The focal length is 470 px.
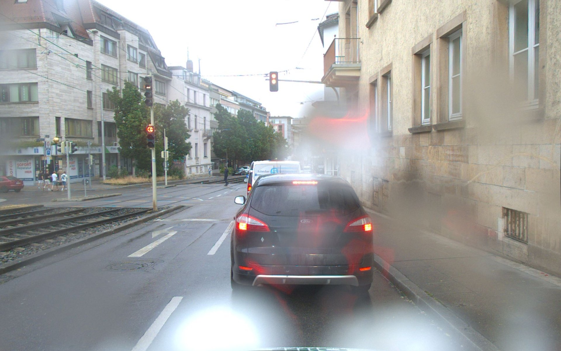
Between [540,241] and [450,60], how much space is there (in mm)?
4727

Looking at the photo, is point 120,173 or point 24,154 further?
point 120,173

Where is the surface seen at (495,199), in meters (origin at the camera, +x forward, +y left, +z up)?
(7.68, -3.43, -0.42)

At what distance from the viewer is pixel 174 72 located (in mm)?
73830

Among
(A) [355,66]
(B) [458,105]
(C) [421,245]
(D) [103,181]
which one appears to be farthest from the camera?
(D) [103,181]

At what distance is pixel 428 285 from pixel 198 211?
45.1 feet

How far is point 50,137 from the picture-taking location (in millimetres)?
43908

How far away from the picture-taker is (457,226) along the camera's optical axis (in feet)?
30.5

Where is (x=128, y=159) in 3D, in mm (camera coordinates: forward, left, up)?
(61852, 20589, 1681)

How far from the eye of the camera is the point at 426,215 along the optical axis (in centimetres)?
1119

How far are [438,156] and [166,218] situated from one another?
30.5ft

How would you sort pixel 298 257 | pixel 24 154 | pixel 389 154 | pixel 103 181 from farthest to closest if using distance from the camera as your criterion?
pixel 103 181, pixel 24 154, pixel 389 154, pixel 298 257

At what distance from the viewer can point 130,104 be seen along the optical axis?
5279 cm

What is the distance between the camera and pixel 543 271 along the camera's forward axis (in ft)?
20.4

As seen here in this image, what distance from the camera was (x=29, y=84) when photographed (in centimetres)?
4648

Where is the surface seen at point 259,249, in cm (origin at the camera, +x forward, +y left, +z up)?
(522, 29, -81)

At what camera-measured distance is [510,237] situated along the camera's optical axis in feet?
23.9

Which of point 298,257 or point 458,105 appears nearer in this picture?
point 298,257

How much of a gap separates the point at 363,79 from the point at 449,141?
29.5 feet

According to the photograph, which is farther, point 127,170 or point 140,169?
point 140,169

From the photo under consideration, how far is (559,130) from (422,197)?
567cm

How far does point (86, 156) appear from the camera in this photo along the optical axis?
52019 mm

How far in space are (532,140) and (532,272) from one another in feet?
5.69
